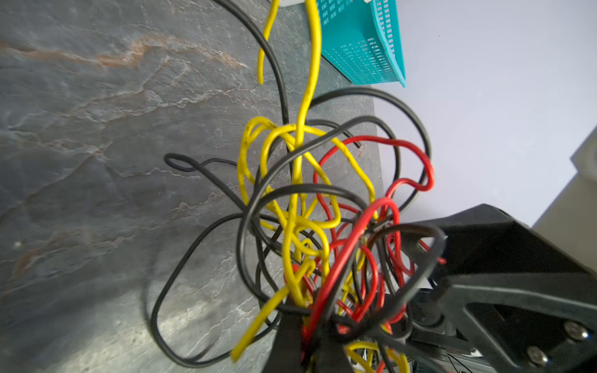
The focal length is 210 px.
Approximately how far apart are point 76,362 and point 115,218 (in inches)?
2.49

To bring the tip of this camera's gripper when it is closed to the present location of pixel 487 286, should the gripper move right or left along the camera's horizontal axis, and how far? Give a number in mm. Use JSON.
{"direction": "right", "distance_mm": 83}

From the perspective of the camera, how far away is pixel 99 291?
0.357 ft

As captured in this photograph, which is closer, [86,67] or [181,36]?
[86,67]

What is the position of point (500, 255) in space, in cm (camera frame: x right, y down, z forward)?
(13.4, 4.6, 14.2)

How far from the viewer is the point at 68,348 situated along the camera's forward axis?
98mm

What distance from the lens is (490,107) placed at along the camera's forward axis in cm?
53.5

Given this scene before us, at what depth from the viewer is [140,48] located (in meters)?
0.136

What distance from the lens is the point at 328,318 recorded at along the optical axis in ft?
0.227

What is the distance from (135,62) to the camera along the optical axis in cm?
13.3

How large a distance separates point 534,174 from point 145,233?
2.463 ft

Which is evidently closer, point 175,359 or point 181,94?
point 175,359

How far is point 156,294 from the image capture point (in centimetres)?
12.9

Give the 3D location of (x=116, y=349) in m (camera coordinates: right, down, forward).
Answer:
(-0.099, 0.082, 0.112)

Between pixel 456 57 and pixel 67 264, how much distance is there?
2.597 ft

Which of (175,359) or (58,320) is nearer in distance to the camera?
(58,320)

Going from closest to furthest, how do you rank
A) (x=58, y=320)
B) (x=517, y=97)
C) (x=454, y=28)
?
(x=58, y=320) → (x=517, y=97) → (x=454, y=28)

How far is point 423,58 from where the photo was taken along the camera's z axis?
0.610 m

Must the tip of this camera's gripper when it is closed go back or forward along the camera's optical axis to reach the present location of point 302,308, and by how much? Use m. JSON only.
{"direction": "back", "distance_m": 0.019}

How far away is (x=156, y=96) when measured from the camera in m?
0.141

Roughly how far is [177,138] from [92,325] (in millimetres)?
107

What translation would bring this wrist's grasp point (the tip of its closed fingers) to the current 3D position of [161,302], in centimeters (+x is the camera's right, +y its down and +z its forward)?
(-8.7, 1.8, 3.6)

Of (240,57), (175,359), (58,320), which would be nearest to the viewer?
(58,320)

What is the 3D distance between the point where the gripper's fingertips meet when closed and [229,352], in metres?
0.114

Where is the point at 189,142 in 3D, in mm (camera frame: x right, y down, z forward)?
(-84, -29, 156)

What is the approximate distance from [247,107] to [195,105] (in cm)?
5.4

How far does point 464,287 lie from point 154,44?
22.3 centimetres
